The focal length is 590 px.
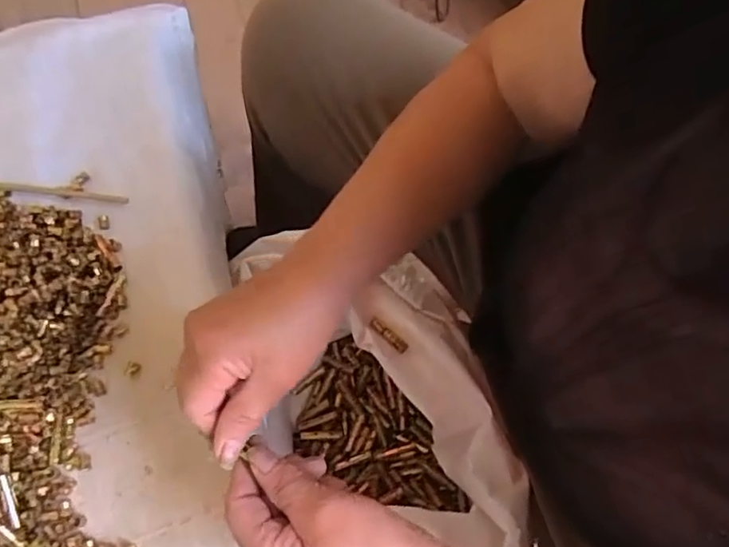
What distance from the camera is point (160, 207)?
514 millimetres

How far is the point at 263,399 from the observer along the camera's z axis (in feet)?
1.107

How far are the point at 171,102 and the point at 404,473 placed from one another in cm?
42.3

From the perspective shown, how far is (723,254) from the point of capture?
9.76 inches

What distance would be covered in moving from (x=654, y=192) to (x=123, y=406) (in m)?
0.395

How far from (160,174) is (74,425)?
0.735 ft

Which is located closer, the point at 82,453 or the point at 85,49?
the point at 82,453

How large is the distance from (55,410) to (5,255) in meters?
0.131

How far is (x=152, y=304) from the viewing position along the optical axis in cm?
48.6

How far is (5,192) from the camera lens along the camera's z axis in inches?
20.16

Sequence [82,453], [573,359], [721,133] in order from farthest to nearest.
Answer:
[82,453], [573,359], [721,133]

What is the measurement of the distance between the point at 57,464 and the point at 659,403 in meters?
0.413

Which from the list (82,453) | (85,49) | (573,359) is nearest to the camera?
(573,359)

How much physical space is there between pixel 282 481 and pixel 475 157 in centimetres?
23.9

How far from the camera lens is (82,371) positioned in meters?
0.460

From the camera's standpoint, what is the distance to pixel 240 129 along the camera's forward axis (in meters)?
1.197

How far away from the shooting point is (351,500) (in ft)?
1.046

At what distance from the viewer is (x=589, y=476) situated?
343 millimetres

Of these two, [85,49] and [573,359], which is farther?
[85,49]

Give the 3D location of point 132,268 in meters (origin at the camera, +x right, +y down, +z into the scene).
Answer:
(-0.197, -0.004, 0.492)

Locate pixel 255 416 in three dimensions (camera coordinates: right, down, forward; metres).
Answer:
(-0.063, 0.083, 0.340)

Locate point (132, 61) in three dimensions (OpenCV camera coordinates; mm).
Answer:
(-224, -205, 562)

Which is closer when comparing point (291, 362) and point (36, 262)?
point (291, 362)
